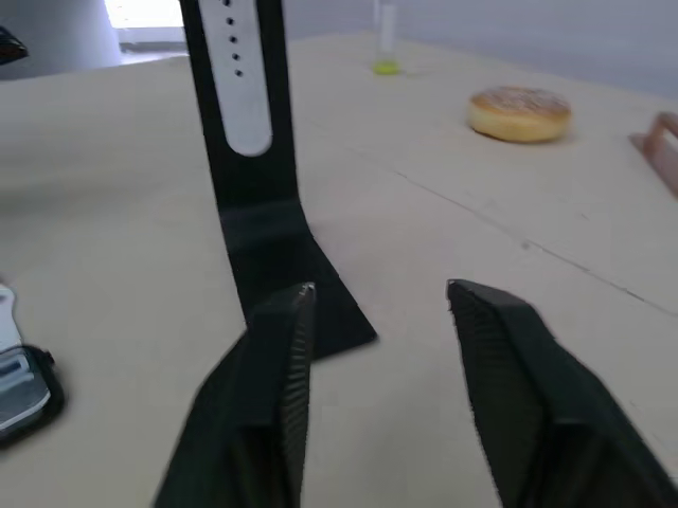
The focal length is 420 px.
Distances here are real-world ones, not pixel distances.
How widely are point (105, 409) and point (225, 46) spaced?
6.43 inches

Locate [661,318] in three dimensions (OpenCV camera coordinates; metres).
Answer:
(0.160, 0.033, 0.202)

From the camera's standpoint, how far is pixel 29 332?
194mm

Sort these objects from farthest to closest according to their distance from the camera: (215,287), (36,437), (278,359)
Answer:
1. (215,287)
2. (36,437)
3. (278,359)

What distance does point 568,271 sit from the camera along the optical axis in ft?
0.757

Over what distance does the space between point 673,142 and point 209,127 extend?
1.273 ft

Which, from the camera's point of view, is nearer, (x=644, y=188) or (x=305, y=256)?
(x=305, y=256)

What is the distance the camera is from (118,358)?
0.595ft

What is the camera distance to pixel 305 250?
23.9 centimetres

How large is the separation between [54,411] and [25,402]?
10 millimetres

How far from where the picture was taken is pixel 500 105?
0.383m

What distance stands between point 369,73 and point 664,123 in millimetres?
354

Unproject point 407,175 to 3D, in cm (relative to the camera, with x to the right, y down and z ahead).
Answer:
(5.6, -6.0, 32.8)

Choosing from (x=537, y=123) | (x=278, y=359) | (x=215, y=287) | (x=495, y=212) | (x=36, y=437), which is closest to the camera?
(x=278, y=359)

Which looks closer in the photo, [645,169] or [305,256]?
[305,256]

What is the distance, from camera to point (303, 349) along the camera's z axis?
0.079 metres

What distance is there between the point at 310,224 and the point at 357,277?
59 millimetres

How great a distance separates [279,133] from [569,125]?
34.1cm

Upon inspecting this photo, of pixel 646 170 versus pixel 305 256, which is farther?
pixel 646 170

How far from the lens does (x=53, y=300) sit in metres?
0.211

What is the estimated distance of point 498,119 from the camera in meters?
0.379

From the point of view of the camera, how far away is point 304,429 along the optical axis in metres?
0.074

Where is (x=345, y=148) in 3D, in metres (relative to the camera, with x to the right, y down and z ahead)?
(0.008, -0.091, 0.371)
